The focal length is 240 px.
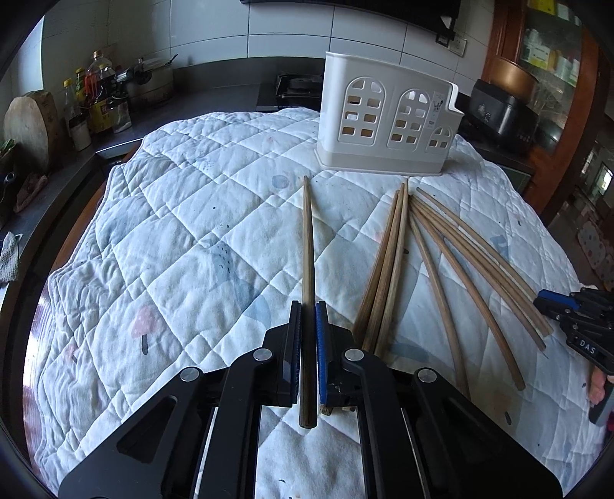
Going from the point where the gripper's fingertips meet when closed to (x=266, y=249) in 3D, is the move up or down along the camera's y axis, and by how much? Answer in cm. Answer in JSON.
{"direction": "up", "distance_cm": 3.4}

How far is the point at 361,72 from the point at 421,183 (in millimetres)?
165

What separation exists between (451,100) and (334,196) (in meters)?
0.23

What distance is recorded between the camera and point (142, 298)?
0.15 meters

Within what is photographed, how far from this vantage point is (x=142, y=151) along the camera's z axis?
1.005ft

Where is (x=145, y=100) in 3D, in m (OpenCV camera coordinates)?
(-0.570, -0.513, 0.553)

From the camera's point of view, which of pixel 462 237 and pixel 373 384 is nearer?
pixel 373 384

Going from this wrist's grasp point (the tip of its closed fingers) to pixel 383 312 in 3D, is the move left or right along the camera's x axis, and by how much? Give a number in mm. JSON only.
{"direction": "right", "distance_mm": 51}

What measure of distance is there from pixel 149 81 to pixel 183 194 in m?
0.69

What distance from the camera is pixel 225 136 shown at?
1.091ft

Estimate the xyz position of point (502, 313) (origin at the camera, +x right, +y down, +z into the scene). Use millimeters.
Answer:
(181, 60, 160)

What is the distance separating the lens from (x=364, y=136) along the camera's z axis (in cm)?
25.0

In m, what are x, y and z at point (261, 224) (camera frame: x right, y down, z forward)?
(-0.042, -0.021, 0.206)

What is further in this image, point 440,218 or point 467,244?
point 440,218

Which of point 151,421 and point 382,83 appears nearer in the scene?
point 151,421

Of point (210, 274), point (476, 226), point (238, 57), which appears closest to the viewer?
point (210, 274)

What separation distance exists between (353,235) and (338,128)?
13.0cm

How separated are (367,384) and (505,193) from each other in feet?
1.49

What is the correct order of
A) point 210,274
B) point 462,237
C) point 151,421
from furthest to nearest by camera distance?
point 462,237 → point 210,274 → point 151,421

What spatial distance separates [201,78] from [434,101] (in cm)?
90.4

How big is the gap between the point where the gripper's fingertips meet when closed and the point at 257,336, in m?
0.04

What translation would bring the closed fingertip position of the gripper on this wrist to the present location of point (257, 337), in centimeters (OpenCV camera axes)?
(-3.3, 2.2, 0.9)

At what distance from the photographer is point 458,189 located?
0.949 feet

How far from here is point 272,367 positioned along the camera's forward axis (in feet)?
0.23

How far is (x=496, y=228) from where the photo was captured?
9.52 inches

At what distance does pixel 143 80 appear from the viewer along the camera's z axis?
469 millimetres

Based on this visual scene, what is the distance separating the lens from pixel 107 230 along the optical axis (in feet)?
0.62
